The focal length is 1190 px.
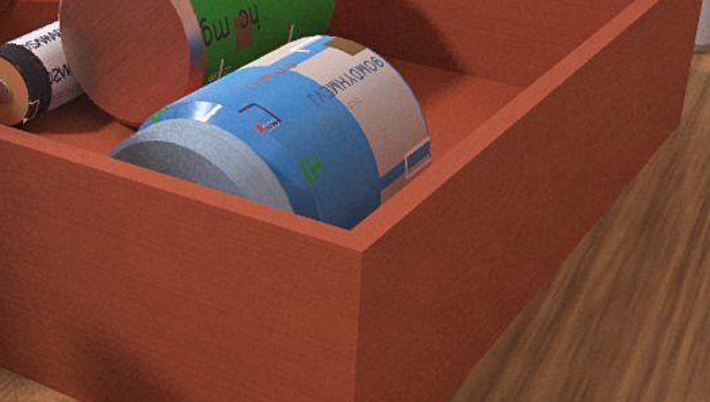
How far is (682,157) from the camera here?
1.636ft

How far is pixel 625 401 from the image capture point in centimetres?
34.4

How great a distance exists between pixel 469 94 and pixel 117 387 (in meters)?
0.272

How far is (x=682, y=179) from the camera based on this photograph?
480 mm

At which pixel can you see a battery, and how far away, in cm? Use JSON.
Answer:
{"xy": [23, 79], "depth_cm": 47.1}

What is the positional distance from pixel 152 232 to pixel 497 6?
295mm

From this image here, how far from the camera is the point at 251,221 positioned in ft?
0.895

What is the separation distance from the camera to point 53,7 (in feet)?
2.070

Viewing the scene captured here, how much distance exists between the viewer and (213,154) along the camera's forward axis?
31.7 centimetres

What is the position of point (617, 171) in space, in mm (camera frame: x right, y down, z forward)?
(98, -11, 451)

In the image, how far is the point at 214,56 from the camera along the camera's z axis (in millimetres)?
461

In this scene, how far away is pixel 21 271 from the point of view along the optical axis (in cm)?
32.1

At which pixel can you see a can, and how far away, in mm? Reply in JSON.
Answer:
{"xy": [191, 6], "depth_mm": 449}

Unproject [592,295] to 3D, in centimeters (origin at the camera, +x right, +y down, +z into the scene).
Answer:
(7.8, 3.1, 39.6)

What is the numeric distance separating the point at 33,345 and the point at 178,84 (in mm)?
158

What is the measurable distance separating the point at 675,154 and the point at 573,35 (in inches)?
2.84
